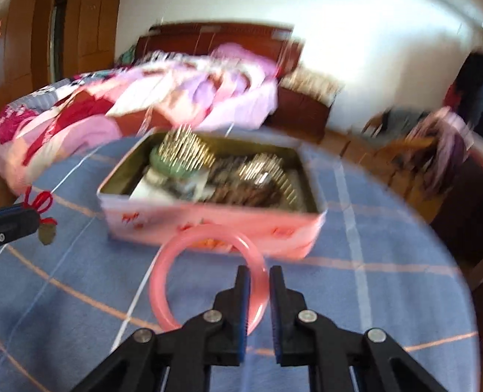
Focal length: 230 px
Give me the depth of the point at x=301, y=168. (Unit: meters) 0.262m
Which has the larger distance to the camera, the bench seen at x=374, y=297 or the point at x=180, y=166? The point at x=180, y=166
So how far away from us is the point at x=179, y=299 in this picture? (Unit: meters) 0.152m
